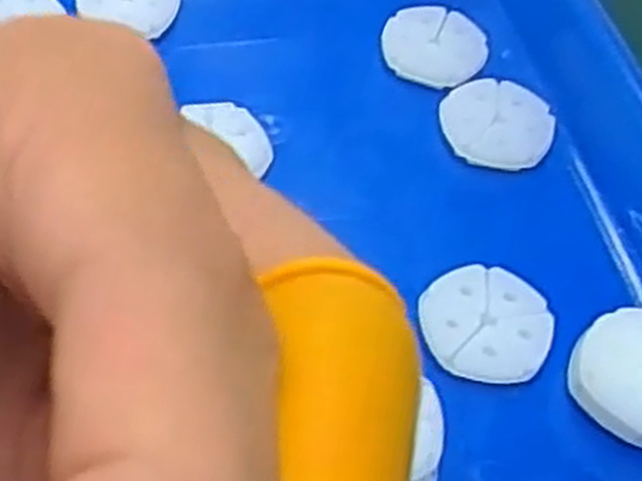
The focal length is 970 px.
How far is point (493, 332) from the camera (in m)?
0.278
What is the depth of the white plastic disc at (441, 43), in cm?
35.7
